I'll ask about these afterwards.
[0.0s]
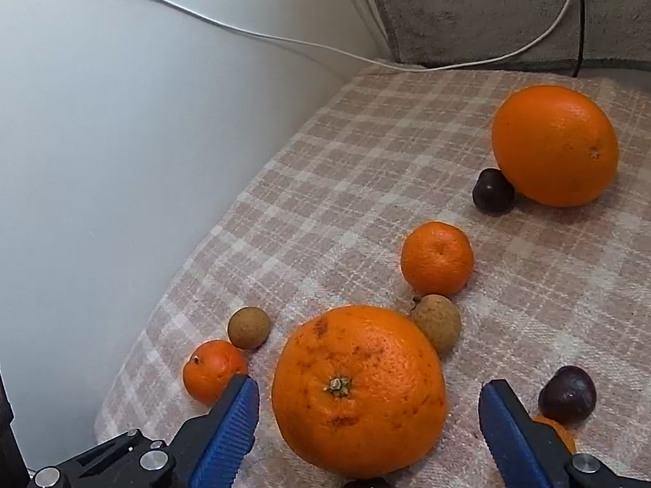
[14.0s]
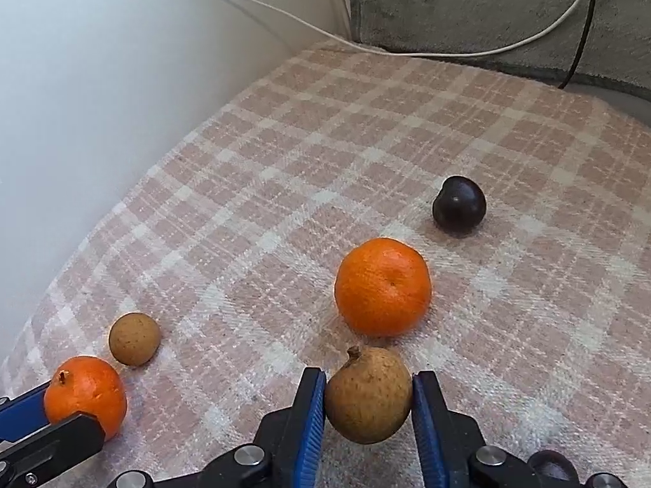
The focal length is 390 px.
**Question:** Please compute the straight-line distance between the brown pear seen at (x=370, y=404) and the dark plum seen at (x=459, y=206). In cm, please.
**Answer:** 10

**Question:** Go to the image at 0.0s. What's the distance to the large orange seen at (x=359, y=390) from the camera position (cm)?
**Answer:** 13

